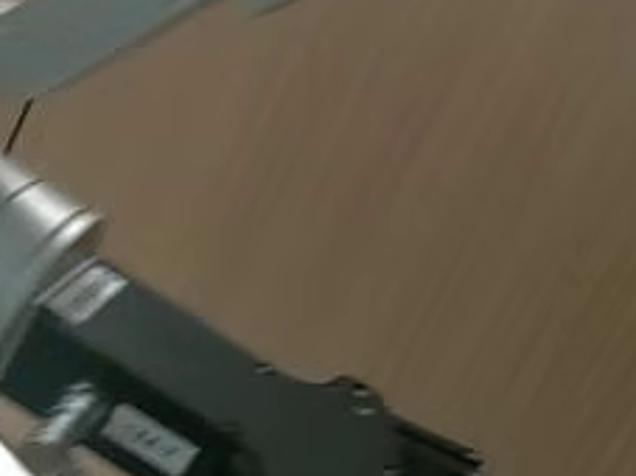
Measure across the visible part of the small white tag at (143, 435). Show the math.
Real size ≈ 2.2 cm
Edge pixels: (111, 417), (191, 464)
Size in pixels = √((191 − 111)² + (464 − 417)²) = 93 px
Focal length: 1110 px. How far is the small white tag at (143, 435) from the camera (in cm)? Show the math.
Depth = focal length × real size ÷ size in pixels = 1110 × 2.2 ÷ 93 = 26.3 cm
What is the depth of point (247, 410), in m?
0.27
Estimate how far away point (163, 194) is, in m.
0.64
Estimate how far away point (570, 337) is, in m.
0.50
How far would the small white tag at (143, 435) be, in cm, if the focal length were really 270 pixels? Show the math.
Depth = focal length × real size ÷ size in pixels = 270 × 2.2 ÷ 93 = 6.4 cm
